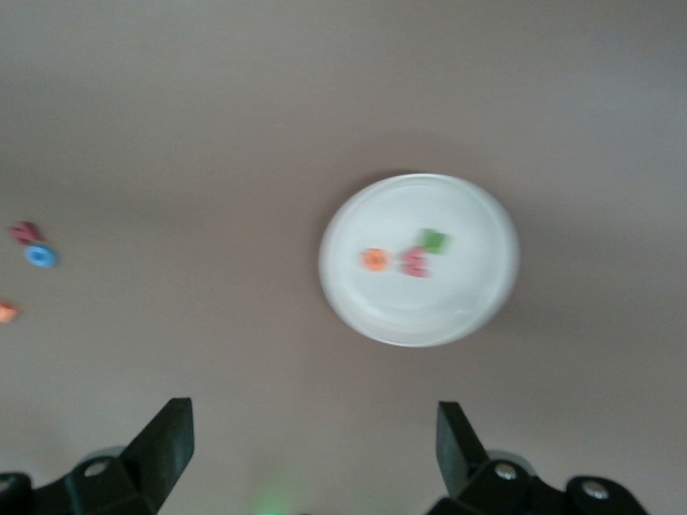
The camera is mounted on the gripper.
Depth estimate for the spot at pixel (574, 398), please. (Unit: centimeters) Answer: It's 51.8 cm away.
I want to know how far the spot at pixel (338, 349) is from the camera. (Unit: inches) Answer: Somewhere near 20.0 in.
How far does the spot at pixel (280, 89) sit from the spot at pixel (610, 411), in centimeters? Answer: ~55.0 cm
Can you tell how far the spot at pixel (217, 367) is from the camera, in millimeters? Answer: 522 mm.
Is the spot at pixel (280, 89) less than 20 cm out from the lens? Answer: no
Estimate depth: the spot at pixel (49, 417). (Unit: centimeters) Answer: 56.2 cm.
